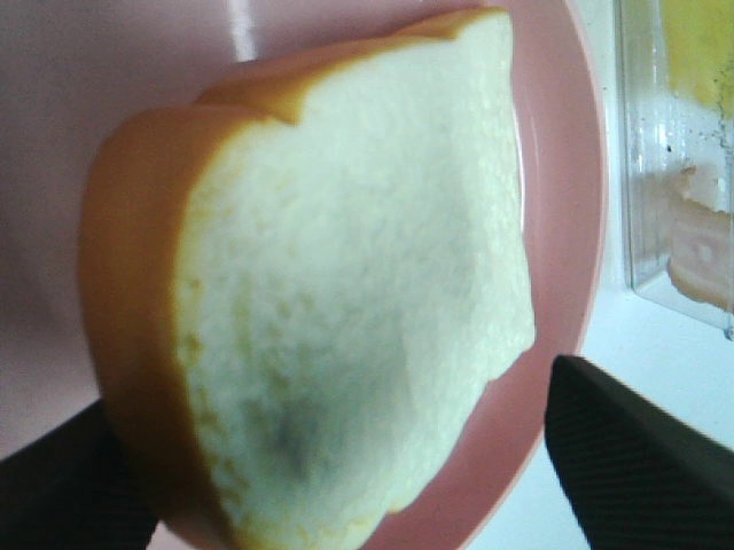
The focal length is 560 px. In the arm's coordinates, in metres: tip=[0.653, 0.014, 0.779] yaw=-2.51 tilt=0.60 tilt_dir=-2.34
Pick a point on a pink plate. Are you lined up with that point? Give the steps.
Pink plate: at (85, 63)
Going straight down, the gripper lands at: (273, 329)
Gap right in the image ≈ -0.040 m
Gap up in the image ≈ 0.068 m
Image right, in the arm's axes = (cos(yaw), sin(yaw)) = (cos(-2.51), sin(-2.51)) = (-0.807, -0.590)
Image up, in the arm's axes = (-sin(yaw), cos(yaw)) = (0.590, -0.807)
Move = gap right × image right + gap up × image up = -0.040 × (-0.807, -0.590) + 0.068 × (0.590, -0.807) = (0.072, -0.031) m
New position = tip + move = (0.653, 0.014) + (0.072, -0.031) = (0.725, -0.017) m
Distance to move = √(0.072² + (-0.031)²) = 0.078 m
Lined up (within 0.02 m)? 0.078 ≥ 0.02, so no
